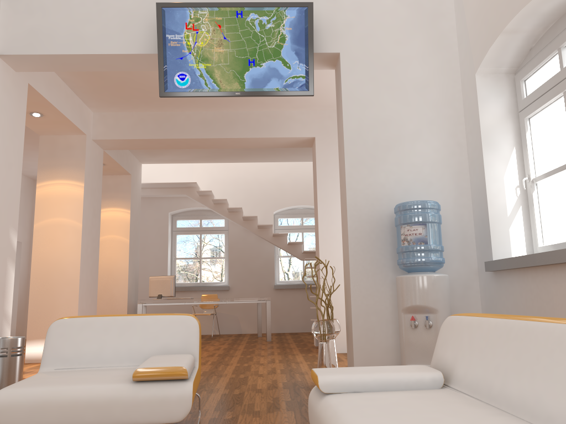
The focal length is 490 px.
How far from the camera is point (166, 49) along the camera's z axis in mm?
4357

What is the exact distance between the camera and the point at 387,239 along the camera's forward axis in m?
4.29

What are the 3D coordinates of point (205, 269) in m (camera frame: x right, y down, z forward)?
(-2.00, 1.47, 12.62)

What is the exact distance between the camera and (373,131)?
4455mm

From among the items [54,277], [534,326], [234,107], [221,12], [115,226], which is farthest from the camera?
[115,226]

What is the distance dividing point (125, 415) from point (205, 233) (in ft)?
28.7

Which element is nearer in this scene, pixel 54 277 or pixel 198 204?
pixel 54 277

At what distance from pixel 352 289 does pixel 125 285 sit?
551 centimetres

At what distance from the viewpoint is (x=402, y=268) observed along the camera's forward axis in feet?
13.0

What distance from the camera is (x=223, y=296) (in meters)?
10.4

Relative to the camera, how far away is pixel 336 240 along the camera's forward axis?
6.74 meters

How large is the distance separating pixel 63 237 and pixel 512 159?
17.7 feet

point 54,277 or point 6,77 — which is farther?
point 54,277

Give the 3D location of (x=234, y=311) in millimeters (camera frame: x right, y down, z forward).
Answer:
(-1038, 2106, 10402)

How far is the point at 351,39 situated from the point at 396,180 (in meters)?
1.41

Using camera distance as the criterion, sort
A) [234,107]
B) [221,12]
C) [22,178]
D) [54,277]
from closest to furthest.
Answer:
1. [221,12]
2. [54,277]
3. [234,107]
4. [22,178]

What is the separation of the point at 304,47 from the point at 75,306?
4.36 metres

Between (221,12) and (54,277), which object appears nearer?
(221,12)

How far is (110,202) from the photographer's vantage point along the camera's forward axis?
8792 mm

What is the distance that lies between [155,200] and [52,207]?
4271mm

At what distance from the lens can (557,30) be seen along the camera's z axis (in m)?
3.63

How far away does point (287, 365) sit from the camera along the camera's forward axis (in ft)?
17.9

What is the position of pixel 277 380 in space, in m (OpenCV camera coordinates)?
(-0.05, 1.54, 4.47)
